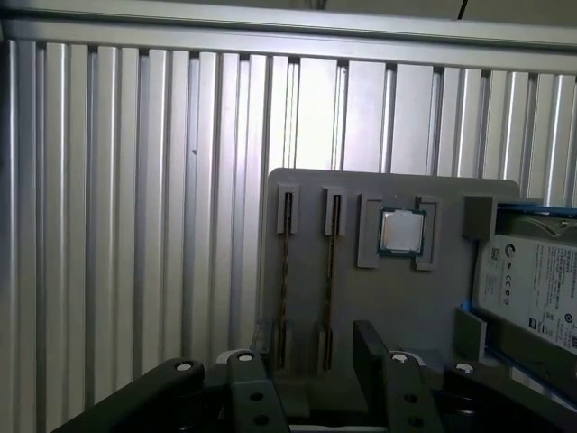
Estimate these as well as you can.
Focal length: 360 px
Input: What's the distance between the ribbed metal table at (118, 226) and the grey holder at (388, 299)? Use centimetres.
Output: approx 22.7 centimetres
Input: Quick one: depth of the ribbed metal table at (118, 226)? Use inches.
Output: That's 11.3 inches.
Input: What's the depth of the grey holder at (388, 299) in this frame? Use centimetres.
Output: Around 29.1 centimetres.
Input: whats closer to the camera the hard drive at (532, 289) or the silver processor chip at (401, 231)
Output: Looks like the hard drive.
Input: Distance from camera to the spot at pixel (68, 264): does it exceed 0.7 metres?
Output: no
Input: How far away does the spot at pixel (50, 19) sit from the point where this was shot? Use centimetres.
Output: The spot at pixel (50, 19) sits about 27.8 centimetres away.
